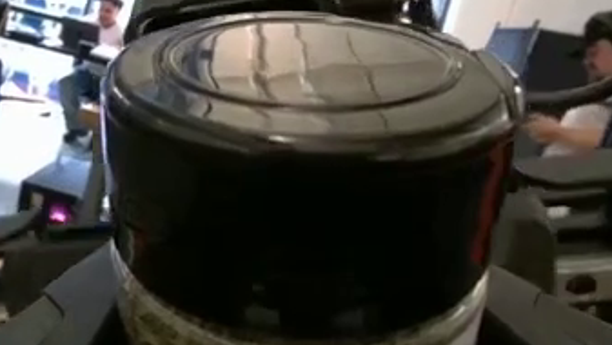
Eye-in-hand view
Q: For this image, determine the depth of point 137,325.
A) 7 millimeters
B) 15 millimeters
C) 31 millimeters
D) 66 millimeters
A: D
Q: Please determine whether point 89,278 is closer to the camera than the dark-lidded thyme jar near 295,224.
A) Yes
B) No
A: B
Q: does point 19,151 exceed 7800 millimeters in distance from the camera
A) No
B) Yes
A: A
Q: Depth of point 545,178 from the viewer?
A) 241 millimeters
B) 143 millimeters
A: B
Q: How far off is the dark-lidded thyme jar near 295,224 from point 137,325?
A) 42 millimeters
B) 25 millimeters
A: B
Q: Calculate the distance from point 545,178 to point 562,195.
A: 5 millimeters
